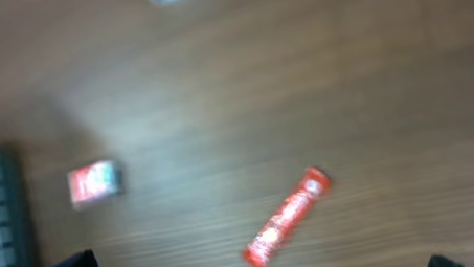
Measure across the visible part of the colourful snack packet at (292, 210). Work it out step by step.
Real span ≈ 15.9 cm
Edges: (250, 263), (323, 173)
Span in the image = sqrt((323 - 250)^2 + (263 - 173)^2) = 116 px
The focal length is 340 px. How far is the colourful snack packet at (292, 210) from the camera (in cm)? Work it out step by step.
Distance from the camera = focal length * real span / span in the image = 340 * 15.9 / 116 = 46.6 cm
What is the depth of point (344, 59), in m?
0.452
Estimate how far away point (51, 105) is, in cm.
62.5
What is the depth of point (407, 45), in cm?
42.7
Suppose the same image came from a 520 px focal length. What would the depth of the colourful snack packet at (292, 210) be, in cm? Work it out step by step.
Distance from the camera = focal length * real span / span in the image = 520 * 15.9 / 116 = 71.3 cm
